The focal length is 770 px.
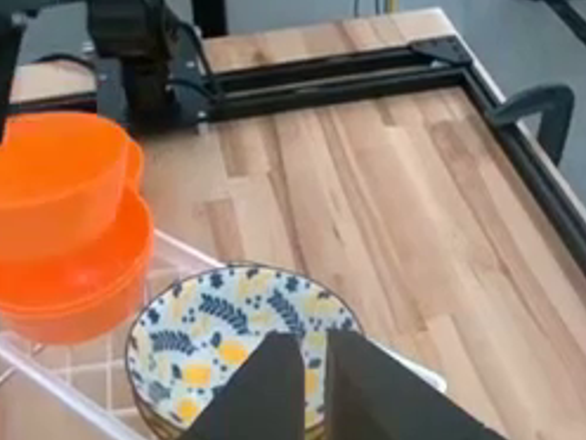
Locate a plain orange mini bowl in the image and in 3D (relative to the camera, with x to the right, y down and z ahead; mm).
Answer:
[43, 169], at (-155, -31, 465)

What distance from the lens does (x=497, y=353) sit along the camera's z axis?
0.643 metres

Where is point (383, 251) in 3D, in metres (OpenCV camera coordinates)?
(0.084, 0.030, 0.729)

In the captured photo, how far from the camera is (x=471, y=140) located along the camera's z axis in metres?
0.848

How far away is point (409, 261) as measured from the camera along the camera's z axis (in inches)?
28.37

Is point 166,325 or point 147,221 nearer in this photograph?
point 166,325

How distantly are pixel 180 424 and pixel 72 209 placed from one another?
0.141 metres

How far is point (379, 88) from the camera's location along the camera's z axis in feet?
2.978

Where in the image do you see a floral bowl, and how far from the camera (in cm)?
[211, 334], 43.0 cm

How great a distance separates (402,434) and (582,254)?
684mm

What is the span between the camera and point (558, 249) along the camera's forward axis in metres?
0.728

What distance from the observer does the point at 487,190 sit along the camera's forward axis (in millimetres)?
790

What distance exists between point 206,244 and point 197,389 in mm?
338

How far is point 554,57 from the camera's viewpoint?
256.0cm

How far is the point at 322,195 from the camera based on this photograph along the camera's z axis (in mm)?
788

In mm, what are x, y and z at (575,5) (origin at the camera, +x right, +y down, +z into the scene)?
(1001, -762, 2815)

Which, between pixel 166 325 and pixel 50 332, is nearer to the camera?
pixel 166 325

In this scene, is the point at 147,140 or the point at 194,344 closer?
the point at 194,344

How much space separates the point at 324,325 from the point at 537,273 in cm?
35.5
